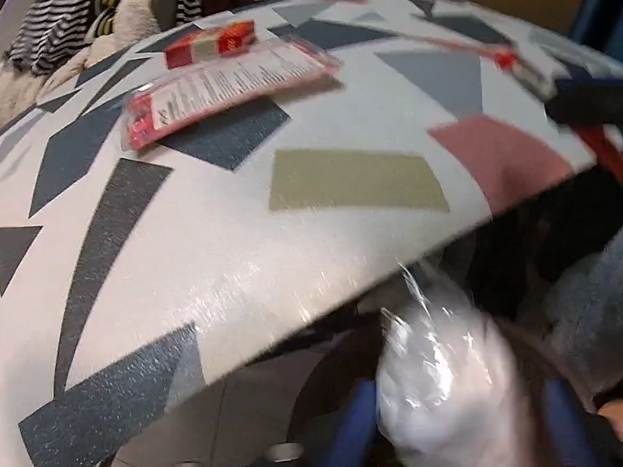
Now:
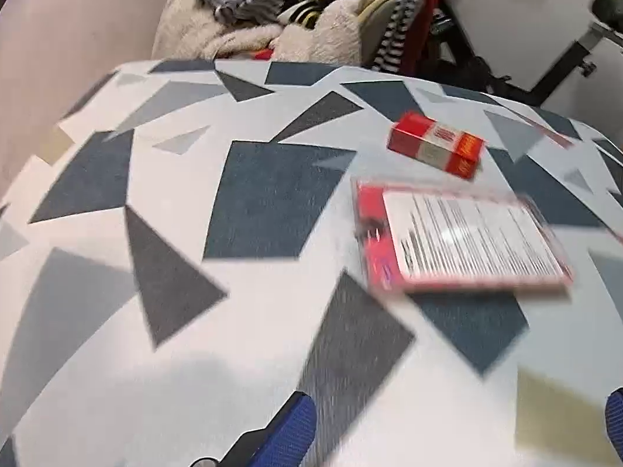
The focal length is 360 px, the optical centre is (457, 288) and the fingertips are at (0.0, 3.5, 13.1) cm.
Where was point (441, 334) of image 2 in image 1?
[195, 156]
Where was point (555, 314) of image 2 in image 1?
[324, 101]
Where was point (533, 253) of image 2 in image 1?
[292, 66]
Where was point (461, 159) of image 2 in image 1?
[228, 40]
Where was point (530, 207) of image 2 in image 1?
[301, 44]
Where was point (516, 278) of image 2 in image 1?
[269, 87]
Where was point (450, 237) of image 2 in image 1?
[205, 89]
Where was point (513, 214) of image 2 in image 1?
[276, 51]
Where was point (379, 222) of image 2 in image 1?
[144, 110]
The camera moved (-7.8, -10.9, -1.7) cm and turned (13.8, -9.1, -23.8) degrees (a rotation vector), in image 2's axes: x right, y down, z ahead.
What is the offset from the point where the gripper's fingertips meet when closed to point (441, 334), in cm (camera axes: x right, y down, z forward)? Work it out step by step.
Same point in image 1: (195, 156)
Lens distortion: too large to triangulate
Depth ≈ 21.1 cm
Right of the camera = (x − centre x) × depth ÷ focal length = (441 − 457) × 21.1 ÷ 360 = -0.9 cm
Down from the camera = (y − centre y) × depth ÷ focal length = (334 − 288) × 21.1 ÷ 360 = 2.7 cm
Offset = (right, down, depth) − fingertips = (-0.9, 2.7, 21.1) − (0.0, 3.5, 13.1) = (-0.9, -0.8, 8.0) cm
If I closed now, would that point be between the fingertips? no
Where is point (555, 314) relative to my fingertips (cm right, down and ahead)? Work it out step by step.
Same point in image 1: (324, 101)
Lens distortion: too large to triangulate
Depth ≈ 25.7 cm
Right of the camera ≈ 7.2 cm
Down from the camera ≈ 1.9 cm
Offset = (right, down, depth) − fingertips = (7.2, 1.9, 25.7) − (0.0, 3.5, 13.1) = (7.2, -1.6, 12.6) cm
If I closed now, would that point be between the fingertips? no
